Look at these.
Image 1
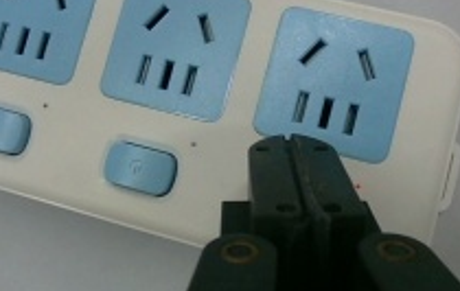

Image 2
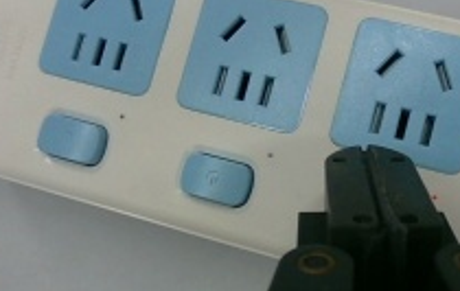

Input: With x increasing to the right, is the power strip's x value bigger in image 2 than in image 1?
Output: yes
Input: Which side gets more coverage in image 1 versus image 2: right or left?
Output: right
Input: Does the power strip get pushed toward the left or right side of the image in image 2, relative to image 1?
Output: right
